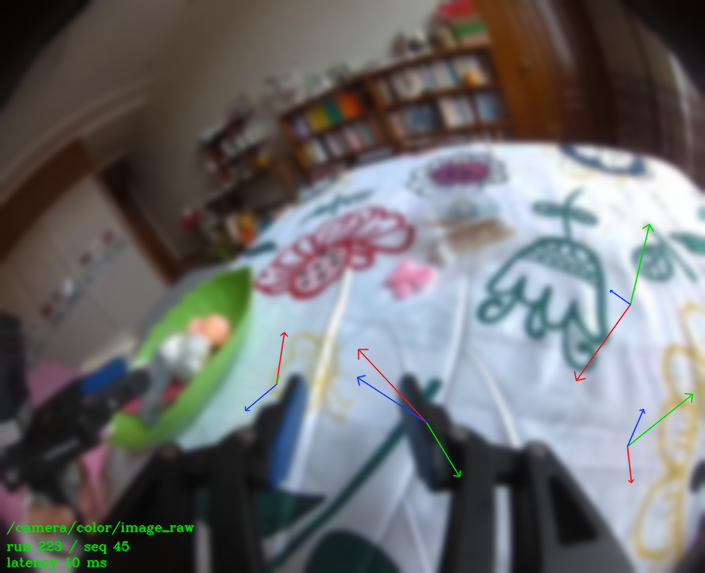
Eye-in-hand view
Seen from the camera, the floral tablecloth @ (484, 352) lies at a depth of 149 millimeters.
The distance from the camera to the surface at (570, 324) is 130 millimeters.
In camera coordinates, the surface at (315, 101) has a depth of 1523 millimeters.
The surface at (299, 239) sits 364 millimeters from the camera.
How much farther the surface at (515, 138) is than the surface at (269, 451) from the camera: 1118 millimeters.
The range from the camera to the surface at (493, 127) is 1222 millimeters.
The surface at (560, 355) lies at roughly 123 millimeters from the camera.
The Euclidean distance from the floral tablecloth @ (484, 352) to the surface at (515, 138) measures 1744 millimeters.
